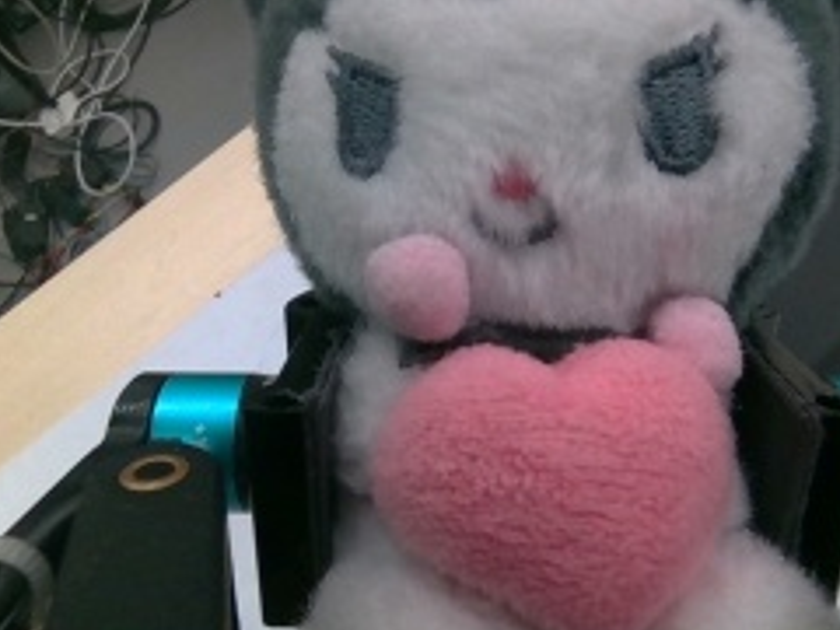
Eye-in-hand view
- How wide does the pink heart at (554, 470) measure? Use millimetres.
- approximately 25 millimetres
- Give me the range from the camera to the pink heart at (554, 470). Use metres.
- approximately 0.053 metres
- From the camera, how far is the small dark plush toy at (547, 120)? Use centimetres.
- approximately 6.0 centimetres
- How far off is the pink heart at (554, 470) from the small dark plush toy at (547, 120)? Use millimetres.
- approximately 27 millimetres
